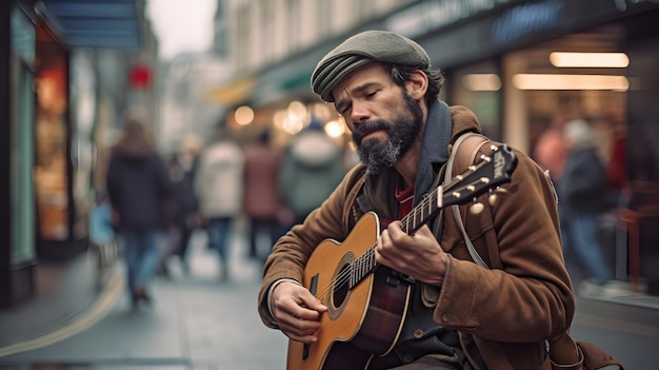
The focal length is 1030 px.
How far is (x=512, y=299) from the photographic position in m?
2.48

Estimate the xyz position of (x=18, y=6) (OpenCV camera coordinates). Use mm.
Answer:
(-3064, -1752, 10148)

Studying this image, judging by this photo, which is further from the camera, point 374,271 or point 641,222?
point 641,222

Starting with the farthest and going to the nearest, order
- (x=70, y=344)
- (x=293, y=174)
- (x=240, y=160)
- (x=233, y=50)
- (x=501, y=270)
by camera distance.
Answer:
(x=233, y=50), (x=240, y=160), (x=293, y=174), (x=70, y=344), (x=501, y=270)

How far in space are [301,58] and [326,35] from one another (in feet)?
7.16

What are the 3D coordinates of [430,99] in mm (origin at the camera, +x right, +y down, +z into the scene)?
(294, -249, 3010)

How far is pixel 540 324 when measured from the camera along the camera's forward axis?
8.19ft

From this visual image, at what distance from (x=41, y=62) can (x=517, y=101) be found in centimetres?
615

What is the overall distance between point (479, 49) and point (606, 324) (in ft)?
31.7

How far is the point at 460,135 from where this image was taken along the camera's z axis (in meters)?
2.87

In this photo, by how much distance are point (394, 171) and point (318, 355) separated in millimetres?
592

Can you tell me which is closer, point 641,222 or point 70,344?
point 70,344

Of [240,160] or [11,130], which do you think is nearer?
[11,130]

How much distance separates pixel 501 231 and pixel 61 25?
40.2 ft

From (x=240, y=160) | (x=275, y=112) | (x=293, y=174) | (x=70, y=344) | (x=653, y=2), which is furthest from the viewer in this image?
(x=275, y=112)

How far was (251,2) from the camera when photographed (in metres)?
34.2

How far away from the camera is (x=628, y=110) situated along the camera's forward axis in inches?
400

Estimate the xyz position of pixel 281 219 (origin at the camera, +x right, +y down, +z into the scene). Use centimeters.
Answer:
(-51, 37, 1095)

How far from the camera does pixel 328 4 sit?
2272cm

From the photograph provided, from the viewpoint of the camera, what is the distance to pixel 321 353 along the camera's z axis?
3.02 metres

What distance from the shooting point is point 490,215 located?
259cm

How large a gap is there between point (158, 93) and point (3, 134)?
59402 mm

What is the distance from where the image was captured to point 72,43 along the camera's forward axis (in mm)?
14867
